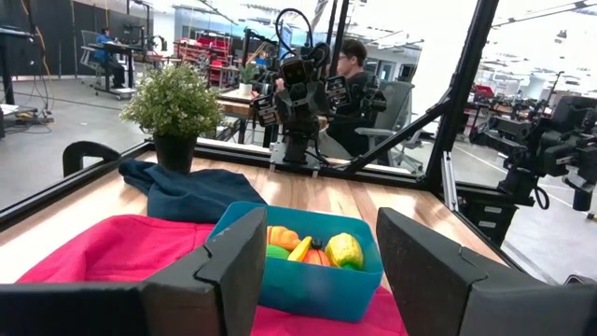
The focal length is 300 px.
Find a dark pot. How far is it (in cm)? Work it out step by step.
Location: (174, 147)
Endpoints: (157, 153), (192, 155)
Apparent size = sqrt((192 - 157)^2 + (155 - 153)^2) = 35 px
Actual size: about 6.9 cm
Distance = focal length * actual size / apparent size = 300 * 6.9 / 35 = 59.1 cm
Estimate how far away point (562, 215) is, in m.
3.637
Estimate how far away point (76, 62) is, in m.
4.647
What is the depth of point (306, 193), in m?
0.651
